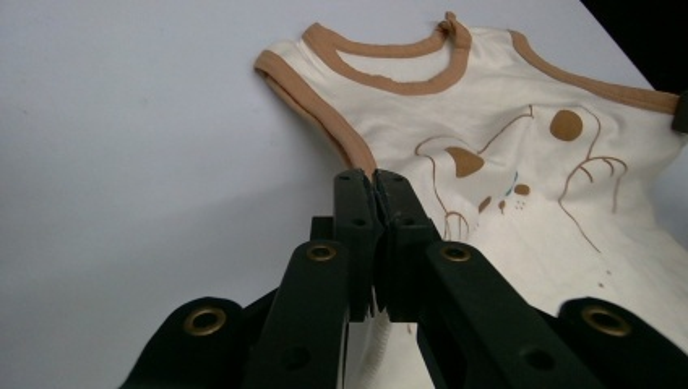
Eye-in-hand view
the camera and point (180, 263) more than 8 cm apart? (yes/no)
Yes
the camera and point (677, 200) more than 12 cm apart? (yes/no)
Yes
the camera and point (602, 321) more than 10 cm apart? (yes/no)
No
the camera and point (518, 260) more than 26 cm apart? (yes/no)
No
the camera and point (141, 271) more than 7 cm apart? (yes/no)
Yes
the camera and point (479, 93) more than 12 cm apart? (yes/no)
Yes
